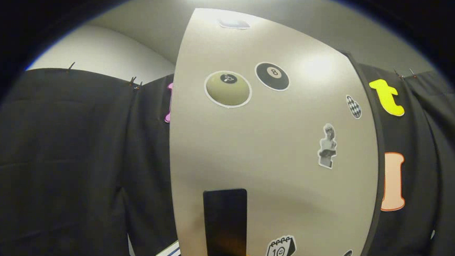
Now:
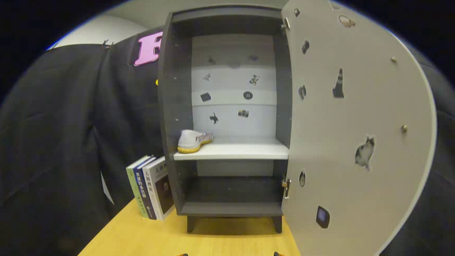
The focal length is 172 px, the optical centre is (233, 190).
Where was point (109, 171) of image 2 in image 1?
[137, 237]
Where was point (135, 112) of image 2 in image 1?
[167, 181]
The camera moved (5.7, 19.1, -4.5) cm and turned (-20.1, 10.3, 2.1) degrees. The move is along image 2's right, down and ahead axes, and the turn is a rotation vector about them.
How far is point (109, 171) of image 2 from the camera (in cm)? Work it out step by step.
Same point in image 1: (137, 237)
Lens distortion: too large to triangulate
Estimated depth ≈ 91.1 cm
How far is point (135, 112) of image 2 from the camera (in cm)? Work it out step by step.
Same point in image 1: (167, 181)
Lens distortion: too large to triangulate
Estimated depth ≈ 75.6 cm
